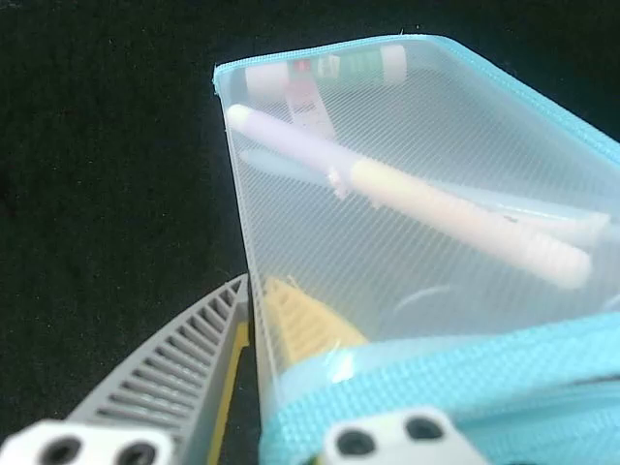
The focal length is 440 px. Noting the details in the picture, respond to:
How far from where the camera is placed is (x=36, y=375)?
0.23m

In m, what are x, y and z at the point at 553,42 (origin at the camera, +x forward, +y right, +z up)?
(0.225, 0.130, 0.094)

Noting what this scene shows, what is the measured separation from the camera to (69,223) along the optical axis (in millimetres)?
222

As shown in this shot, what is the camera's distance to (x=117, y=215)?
0.22 meters

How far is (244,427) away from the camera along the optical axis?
230 mm

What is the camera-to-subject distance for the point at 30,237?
0.22 m

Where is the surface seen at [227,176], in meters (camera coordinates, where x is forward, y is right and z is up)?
(0.224, -0.037, 0.025)

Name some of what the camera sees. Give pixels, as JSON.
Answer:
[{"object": "small labelled tube", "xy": [325, 70]}, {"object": "pouch", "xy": [436, 156]}]

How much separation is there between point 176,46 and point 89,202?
0.09 meters

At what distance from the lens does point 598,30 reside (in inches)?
8.82

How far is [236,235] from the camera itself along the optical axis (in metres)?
0.23

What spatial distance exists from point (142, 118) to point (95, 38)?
0.04 meters

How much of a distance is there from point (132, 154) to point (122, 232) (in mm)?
40

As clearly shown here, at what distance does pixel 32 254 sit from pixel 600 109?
0.980 ft

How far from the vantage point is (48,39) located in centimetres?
21.9
